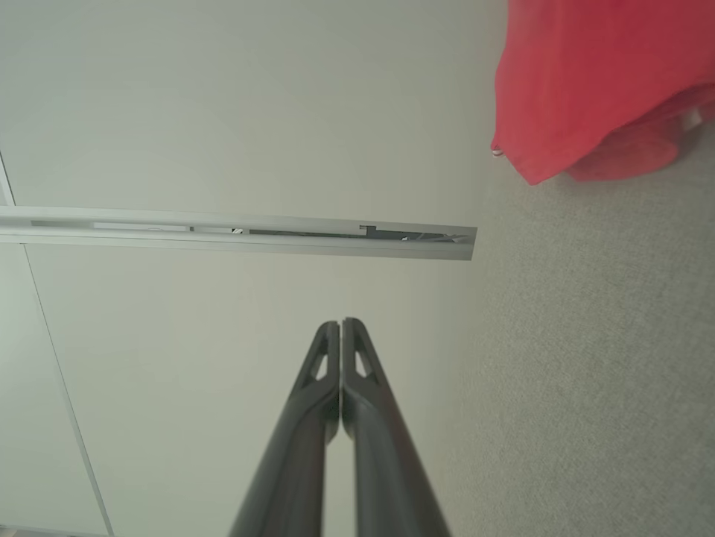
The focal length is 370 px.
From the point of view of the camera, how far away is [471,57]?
0.672m

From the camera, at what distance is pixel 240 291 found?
2.424ft

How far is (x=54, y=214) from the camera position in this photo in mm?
710

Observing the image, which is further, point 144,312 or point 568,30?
point 144,312

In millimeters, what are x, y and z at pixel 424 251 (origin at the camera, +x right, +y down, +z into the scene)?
(127, -31, 722)

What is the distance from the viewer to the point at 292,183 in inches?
26.66

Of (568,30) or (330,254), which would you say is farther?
(330,254)

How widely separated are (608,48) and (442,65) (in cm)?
51.4

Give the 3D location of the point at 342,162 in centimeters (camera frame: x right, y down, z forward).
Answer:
(-2.7, -18.7, 67.1)

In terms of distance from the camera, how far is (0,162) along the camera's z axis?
673 mm

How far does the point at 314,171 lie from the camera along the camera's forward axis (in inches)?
26.47

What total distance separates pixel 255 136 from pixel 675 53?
0.604m

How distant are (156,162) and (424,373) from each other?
672 millimetres

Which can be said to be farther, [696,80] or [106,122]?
[106,122]

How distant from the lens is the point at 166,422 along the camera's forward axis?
2.806ft

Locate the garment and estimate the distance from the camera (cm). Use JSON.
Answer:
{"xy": [607, 83], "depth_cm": 19.2}

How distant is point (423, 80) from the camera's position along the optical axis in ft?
2.110

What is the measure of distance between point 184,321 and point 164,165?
1.054ft
